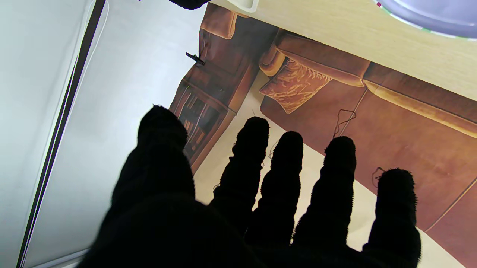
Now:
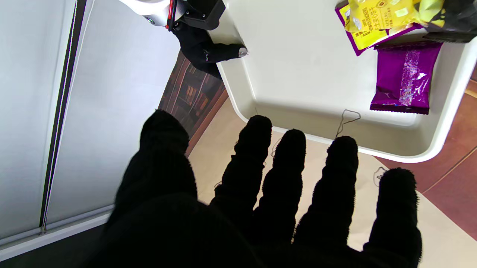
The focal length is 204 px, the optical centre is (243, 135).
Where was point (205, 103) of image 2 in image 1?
[201, 137]
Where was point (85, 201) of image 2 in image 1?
[69, 242]
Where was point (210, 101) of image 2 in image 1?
[206, 135]
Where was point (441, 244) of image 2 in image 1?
out of view
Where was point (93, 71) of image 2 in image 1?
[91, 107]
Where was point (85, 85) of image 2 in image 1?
[81, 121]
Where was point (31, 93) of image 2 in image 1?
[25, 129]
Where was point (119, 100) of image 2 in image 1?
[115, 135]
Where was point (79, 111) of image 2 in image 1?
[72, 146]
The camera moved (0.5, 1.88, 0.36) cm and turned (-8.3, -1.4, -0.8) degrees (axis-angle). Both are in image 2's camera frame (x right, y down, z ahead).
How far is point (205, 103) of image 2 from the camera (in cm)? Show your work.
Same point in image 1: (201, 137)
Lens distortion: small
Corrected for the turn = (201, 137) rotated by (8.3, 1.4, 0.8) degrees = (206, 107)
Parallax in y = 107 - 103 = 4 px, too small to triangulate
Estimated depth ≈ 105.3 cm
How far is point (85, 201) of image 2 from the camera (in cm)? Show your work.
Same point in image 1: (69, 242)
Lens distortion: small
Corrected for the turn = (69, 242) rotated by (8.3, 1.4, 0.8) degrees = (86, 203)
Parallax in y = 203 - 201 = 2 px, too small to triangulate
Estimated depth ≈ 167.7 cm
